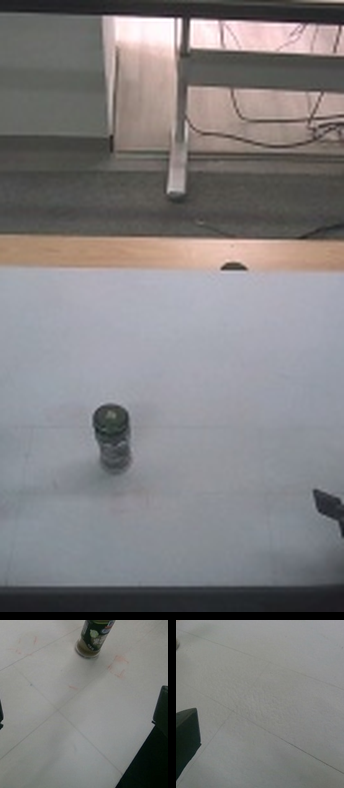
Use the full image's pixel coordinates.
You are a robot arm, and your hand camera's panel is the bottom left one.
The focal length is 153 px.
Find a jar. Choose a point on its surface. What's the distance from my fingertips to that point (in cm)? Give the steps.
Where the fingertips would meet: pixel (75, 697), depth ≈ 10.8 cm
Jar: pixel (94, 637), depth ≈ 21.4 cm
Forward = object depth − fingertip depth = 21.4 − 10.8 = 10.6 cm
Right of the fingertips ≈ 3.1 cm
Down from the fingertips ≈ -8.9 cm
Distance = √(forward² + right² + down²) = √(10.6² + 3.1² + (-8.9)²) = 14.2 cm
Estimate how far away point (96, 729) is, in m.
0.19
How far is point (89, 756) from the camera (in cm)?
17.5
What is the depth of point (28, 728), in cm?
17.5
